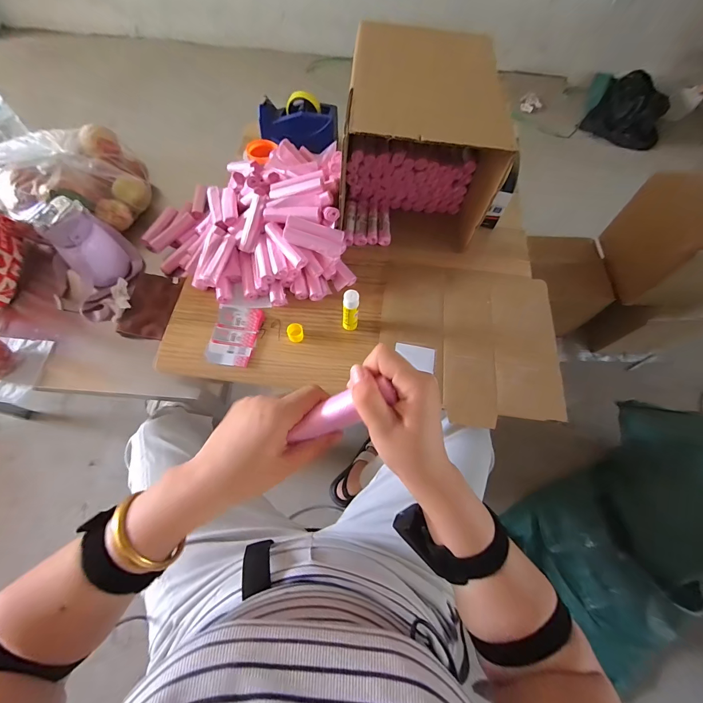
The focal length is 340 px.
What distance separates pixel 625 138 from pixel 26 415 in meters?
2.937

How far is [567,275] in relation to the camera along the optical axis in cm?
119.1

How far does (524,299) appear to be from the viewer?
0.749m

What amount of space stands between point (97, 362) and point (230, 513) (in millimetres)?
483

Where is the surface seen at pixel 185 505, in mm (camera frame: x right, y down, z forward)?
(-127, 117, 255)

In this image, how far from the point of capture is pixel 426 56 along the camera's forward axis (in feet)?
2.228

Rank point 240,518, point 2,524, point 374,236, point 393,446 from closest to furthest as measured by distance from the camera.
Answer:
point 393,446 → point 240,518 → point 374,236 → point 2,524

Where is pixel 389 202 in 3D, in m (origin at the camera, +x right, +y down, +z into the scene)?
(0.093, -0.364, 0.821)

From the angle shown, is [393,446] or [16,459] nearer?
[393,446]

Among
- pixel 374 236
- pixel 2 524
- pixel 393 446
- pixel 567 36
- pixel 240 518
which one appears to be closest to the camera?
pixel 393 446

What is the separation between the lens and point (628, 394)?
45.80 inches

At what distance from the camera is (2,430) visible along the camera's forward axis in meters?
1.123

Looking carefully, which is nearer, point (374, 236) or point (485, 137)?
point (485, 137)

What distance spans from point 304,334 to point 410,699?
0.570m

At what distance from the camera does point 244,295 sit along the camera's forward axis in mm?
697

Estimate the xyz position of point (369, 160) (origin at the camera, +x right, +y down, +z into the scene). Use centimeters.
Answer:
(4.0, -41.8, 73.5)

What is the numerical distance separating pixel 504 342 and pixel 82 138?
3.481 ft

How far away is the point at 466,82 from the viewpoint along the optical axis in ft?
2.134

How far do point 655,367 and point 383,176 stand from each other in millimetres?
1192

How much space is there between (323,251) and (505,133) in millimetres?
377

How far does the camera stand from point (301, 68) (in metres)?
2.061

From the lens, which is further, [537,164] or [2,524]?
[537,164]

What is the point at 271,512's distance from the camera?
1.921 ft
